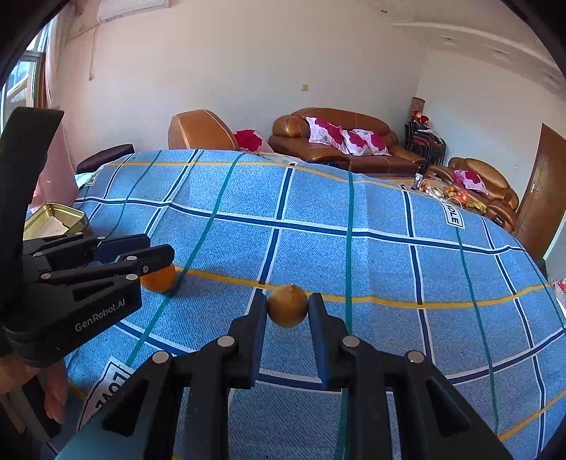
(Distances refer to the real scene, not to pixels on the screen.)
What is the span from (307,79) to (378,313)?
288.5 cm

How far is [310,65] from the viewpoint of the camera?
2015 millimetres

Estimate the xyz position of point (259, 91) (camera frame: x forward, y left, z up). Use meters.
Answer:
(2.019, 0.297, 1.737)

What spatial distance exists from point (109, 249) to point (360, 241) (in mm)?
237

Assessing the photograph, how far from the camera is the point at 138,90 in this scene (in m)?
1.392

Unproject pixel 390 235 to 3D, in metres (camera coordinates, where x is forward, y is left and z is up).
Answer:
(0.223, -0.117, 0.009)

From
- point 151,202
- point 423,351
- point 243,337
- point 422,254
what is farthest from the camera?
point 151,202

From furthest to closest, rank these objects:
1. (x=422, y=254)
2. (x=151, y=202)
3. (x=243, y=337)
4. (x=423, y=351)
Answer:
(x=151, y=202), (x=422, y=254), (x=423, y=351), (x=243, y=337)

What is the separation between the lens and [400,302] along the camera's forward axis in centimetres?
17.9

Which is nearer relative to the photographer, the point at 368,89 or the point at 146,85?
the point at 146,85

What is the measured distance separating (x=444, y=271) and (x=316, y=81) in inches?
114.25

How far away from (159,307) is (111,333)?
0.054 metres

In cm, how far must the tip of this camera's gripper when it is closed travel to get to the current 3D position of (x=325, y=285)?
7.2

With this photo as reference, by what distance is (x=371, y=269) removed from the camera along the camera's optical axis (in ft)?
0.667

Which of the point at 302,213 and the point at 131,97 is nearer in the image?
the point at 302,213

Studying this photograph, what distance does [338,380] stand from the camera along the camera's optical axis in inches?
2.40

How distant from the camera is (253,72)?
1.844 m

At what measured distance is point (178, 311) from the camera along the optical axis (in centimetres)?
15.9

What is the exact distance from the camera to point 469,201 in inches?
50.59

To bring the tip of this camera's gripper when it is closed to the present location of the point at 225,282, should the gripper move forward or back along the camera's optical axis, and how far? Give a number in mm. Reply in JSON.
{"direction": "forward", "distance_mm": 60}

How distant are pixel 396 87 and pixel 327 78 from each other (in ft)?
4.923

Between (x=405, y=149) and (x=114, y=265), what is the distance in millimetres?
3600

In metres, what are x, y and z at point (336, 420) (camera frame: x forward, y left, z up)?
(0.102, -0.033, -0.113)

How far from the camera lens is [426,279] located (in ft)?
0.623

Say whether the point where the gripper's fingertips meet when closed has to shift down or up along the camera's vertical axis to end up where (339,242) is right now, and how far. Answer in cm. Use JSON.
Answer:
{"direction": "up", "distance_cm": 3.8}

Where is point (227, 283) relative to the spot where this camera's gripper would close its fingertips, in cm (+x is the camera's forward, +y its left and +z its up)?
(5.8, 5.3, 0.0)

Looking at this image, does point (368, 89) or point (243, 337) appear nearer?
point (243, 337)
